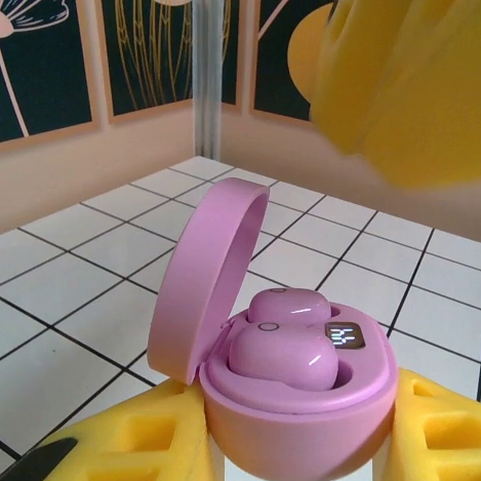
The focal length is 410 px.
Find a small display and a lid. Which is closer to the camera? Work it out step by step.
Small display: pixel (345, 333), depth ≈ 9.0 cm
Lid: pixel (208, 266), depth ≈ 6.2 cm
Compare the depths: 6.2 < 9.0
Answer: lid
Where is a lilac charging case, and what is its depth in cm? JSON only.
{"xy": [287, 435], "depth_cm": 6.5}
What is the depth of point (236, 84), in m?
0.808
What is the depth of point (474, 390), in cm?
39.4
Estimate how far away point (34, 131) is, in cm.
54.3
